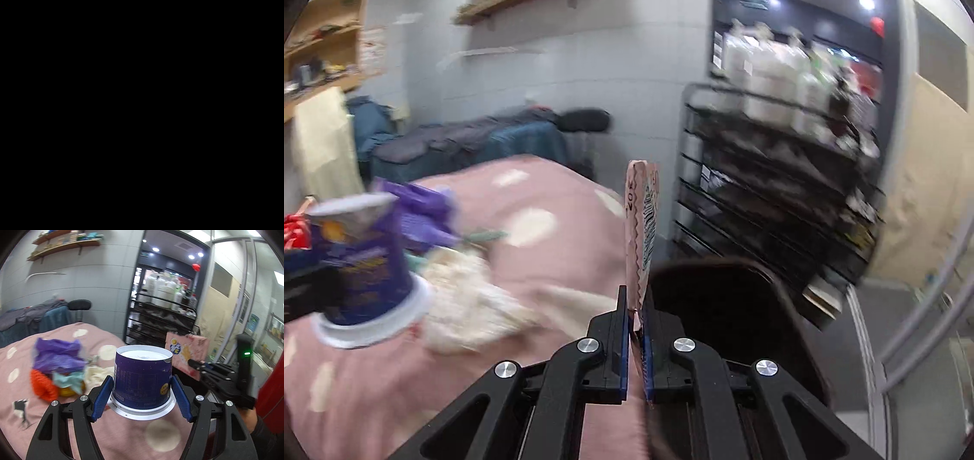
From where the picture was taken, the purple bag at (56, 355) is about 20 cm away.
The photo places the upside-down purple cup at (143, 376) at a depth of 10 cm.
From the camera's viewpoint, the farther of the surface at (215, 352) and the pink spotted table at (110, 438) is the surface at (215, 352).
